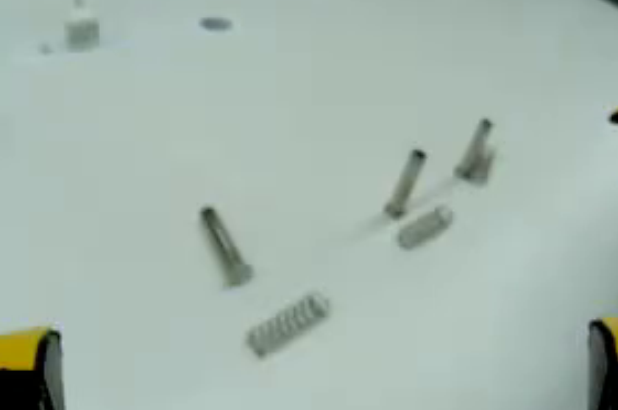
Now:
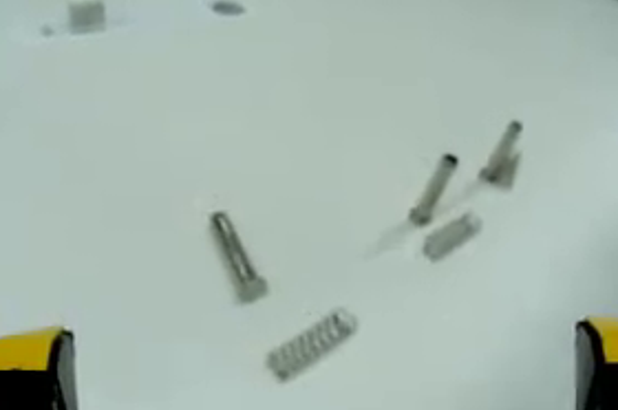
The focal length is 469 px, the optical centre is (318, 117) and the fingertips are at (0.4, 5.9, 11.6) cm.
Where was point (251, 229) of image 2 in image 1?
[238, 222]
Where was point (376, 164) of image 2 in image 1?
[353, 163]
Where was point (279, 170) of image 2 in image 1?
[263, 170]
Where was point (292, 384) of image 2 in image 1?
[270, 362]
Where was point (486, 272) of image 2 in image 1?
[461, 261]
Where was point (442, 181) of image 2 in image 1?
[412, 176]
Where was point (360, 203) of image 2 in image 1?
[340, 195]
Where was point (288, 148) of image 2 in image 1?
[271, 150]
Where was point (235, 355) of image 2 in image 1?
[219, 336]
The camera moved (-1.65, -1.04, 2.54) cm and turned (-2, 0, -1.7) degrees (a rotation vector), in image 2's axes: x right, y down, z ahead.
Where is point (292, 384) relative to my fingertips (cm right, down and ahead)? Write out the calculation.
Match in image 1: (270, 362)
Lens distortion: too large to triangulate
Depth by eye ≈ 20.9 cm
Right of the camera ≈ -1.3 cm
Down from the camera ≈ 13.5 cm
Offset = (right, down, depth) - fingertips = (-1.3, 13.5, 20.9) - (0.4, 5.9, 11.6) = (-1.7, 7.6, 9.3) cm
Would the fingertips close on that exact spot? no
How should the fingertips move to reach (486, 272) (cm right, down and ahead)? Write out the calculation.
Match in image 1: (461, 261)
Lens distortion: too large to triangulate
Depth by eye ≈ 29.9 cm
Right of the camera ≈ 11.7 cm
Down from the camera ≈ 10.8 cm
Offset = (right, down, depth) - fingertips = (11.7, 10.8, 29.9) - (0.4, 5.9, 11.6) = (11.3, 4.9, 18.3) cm
Would the fingertips close on that exact spot? no
